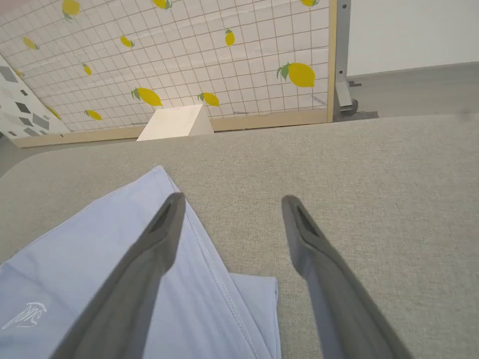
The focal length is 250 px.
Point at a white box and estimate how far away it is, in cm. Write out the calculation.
Pixel: (178, 121)
Edges: (146, 125), (209, 119)
Apparent size = √((209 - 146)² + (125 - 119)²) = 63 px
Real size ≈ 25.1 cm
Distance from the camera = focal length × real size / apparent size = 250 × 25.1 / 63 = 99.6 cm
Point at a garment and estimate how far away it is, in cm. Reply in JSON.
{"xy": [2, 318], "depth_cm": 30.7}
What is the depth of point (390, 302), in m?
0.21
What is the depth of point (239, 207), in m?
0.32
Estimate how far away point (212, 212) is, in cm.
32.4
